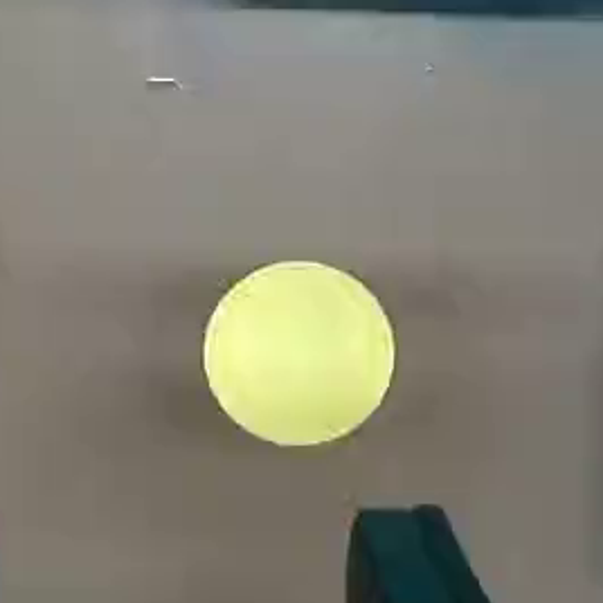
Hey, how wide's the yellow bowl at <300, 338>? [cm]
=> 12
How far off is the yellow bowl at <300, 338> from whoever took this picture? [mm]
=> 545
